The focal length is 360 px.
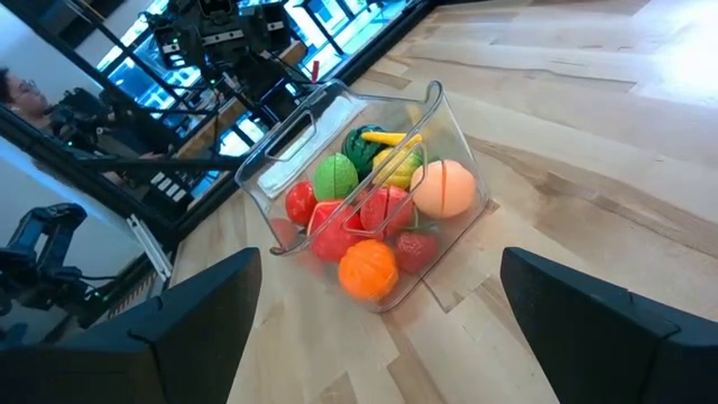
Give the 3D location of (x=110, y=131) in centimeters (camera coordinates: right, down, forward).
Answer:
(-123.5, -34.6, 181.6)

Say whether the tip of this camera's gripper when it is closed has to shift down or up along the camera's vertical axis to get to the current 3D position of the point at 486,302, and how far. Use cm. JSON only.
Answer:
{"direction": "down", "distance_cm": 4.9}

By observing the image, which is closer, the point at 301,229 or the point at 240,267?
the point at 240,267

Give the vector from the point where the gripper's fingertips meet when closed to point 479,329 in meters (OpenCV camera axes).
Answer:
(0.068, 0.064, 0.126)

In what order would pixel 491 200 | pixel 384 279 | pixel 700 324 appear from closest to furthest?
pixel 700 324, pixel 384 279, pixel 491 200

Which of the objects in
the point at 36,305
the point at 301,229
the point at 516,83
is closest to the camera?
the point at 516,83

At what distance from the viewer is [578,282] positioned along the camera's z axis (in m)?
0.083

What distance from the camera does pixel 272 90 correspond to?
68.7 centimetres

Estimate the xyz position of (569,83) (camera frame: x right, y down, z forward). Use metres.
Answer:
(0.196, -0.108, 0.336)

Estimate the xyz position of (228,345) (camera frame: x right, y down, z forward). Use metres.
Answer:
(-0.029, 0.033, 0.082)

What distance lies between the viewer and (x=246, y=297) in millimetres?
91

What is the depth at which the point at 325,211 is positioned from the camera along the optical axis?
337 millimetres

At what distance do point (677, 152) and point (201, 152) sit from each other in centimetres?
167.5

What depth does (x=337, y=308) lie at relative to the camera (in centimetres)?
33.2

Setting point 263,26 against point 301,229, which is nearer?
point 301,229

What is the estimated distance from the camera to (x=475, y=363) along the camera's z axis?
22.3 cm

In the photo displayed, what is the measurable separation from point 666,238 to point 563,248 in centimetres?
5.3

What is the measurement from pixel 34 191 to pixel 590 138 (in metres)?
4.023

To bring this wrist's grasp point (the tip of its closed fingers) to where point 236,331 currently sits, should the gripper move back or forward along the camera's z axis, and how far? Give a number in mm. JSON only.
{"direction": "back", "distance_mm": 23}

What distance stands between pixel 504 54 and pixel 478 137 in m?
0.150

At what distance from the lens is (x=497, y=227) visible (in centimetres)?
28.1

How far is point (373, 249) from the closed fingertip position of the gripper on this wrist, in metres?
0.170

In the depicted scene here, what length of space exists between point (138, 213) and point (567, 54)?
74.3 cm

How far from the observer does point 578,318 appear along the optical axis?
79 millimetres

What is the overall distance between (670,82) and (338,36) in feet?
13.501

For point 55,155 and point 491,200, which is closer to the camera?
point 491,200

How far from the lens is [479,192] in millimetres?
306
